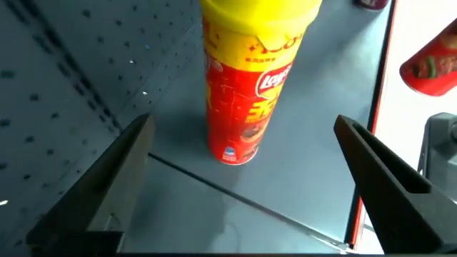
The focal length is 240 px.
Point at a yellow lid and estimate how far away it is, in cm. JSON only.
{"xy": [253, 17], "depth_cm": 11.5}
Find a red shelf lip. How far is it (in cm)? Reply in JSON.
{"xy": [353, 236], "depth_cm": 26.1}
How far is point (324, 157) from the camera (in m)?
0.31
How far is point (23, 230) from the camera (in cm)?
20.7
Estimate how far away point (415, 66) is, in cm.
31.0
